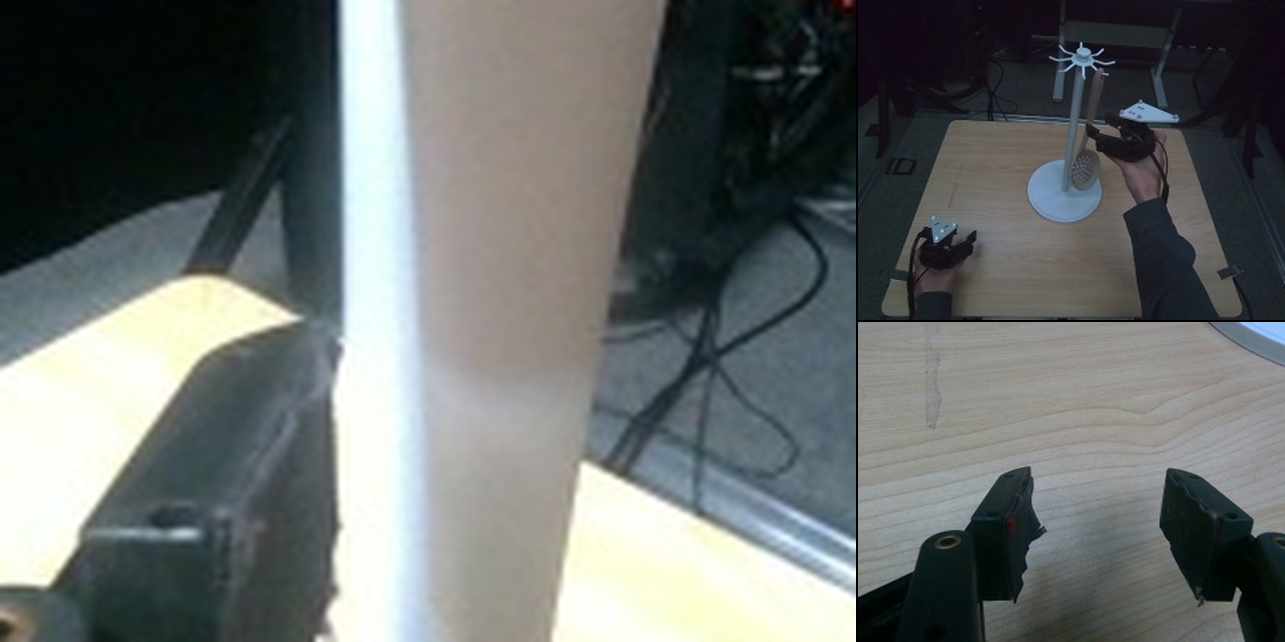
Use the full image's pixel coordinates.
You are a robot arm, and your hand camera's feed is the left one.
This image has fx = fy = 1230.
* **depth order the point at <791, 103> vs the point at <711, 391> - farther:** the point at <791, 103>
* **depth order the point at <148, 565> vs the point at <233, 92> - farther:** the point at <233, 92>
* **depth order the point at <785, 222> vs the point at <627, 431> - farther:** the point at <785, 222>
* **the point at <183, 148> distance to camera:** 186 centimeters
